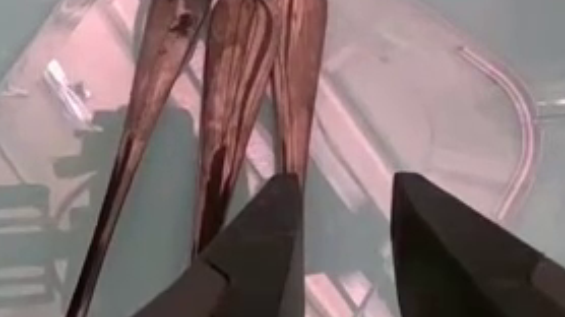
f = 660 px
Input: How long would a straight line from point (413, 61) to point (541, 218) be? Measure in centimeters. Roughly is fine. Use a full sentence.
Output: Point (413, 61) and point (541, 218) are 7 centimeters apart.
Input: checking depth order, point (541, 218) or point (212, 289) nearer the camera? Use a full sentence.
Output: Looking at point (541, 218) and point (212, 289), the camera sits closer to point (212, 289).
Input: Of the two, point (525, 59) and point (226, 309), which is closest to the camera? Use a full sentence.
Output: Between point (525, 59) and point (226, 309), the lens is nearest to point (226, 309).
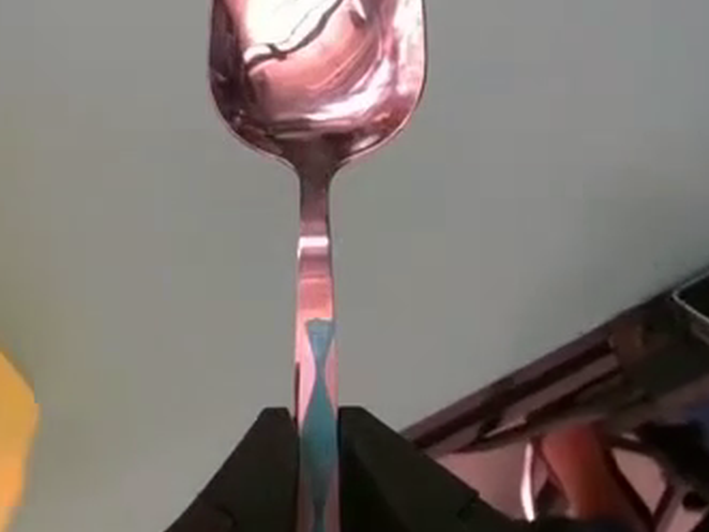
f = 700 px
Input: How long would a straight line from point (234, 299) to point (690, 243) be? Measure in centimeters. Roughly is fine. Use a full sentence.
Output: Point (234, 299) and point (690, 243) are 16 centimeters apart.
Input: Of the two, point (313, 479) and point (234, 299), which is closest to the camera? Use a full sentence.
Output: Between point (313, 479) and point (234, 299), the lens is nearest to point (313, 479).
